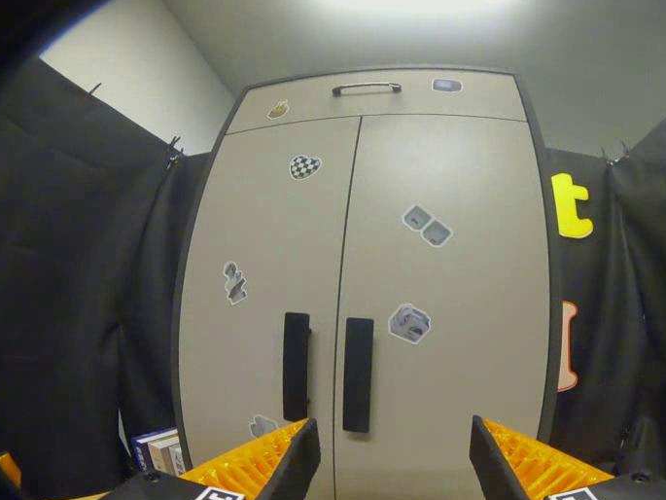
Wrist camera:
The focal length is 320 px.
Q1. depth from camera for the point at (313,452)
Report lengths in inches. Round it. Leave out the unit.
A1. 5

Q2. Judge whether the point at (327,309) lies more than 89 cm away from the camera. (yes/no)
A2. No.

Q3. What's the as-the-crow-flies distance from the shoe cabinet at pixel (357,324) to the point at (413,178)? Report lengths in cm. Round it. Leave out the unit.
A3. 22

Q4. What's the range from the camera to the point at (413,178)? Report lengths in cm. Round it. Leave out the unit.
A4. 39

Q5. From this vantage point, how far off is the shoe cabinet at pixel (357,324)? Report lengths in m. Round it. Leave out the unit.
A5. 0.34

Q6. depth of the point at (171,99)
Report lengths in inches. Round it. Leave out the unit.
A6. 74

